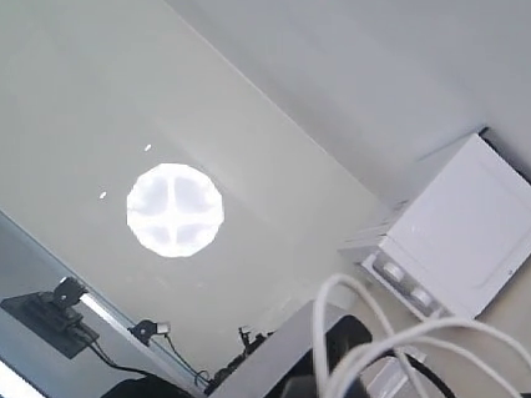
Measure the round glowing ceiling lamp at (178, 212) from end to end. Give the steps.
Physical span: about 33.2 cm
Edges: (132, 187), (216, 233)
Span in pixels = sqrt((216 - 132)^2 + (233 - 187)^2) = 96 px
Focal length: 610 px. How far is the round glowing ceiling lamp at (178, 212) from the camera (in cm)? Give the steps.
Distance = focal length * physical span / span in pixels = 610 * 33.2 / 96 = 211.0 cm
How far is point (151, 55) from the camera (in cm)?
213.4
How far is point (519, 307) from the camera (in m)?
1.144
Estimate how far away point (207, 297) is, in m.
2.214
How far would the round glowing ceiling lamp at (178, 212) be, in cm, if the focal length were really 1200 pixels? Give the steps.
Distance = focal length * physical span / span in pixels = 1200 * 33.2 / 96 = 415.0 cm
